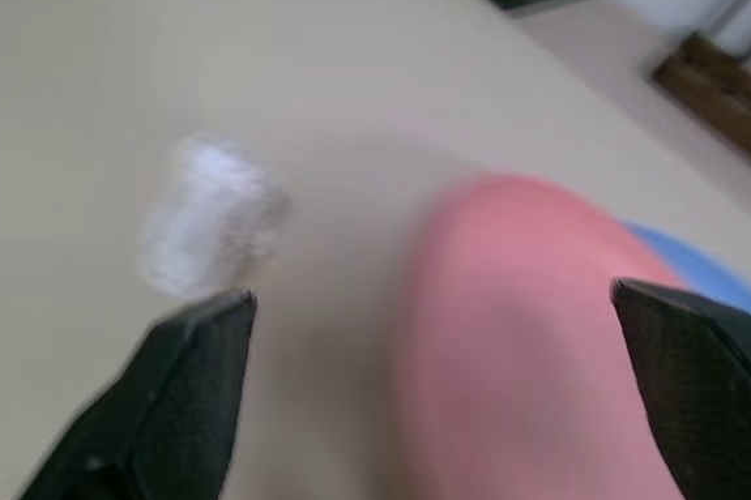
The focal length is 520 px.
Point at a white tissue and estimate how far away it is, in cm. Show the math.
Position in the image: (210, 230)
Endpoints: (183, 298), (245, 157)
Size in the image = sqrt((245 - 183)^2 + (298 - 157)^2) = 154 px
Physical size: about 5.0 cm
Depth = focal length * physical size / size in the image = 520 * 5.0 / 154 = 16.9 cm
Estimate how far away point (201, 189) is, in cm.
17.7
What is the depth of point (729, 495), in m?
0.067
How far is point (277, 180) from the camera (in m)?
0.199
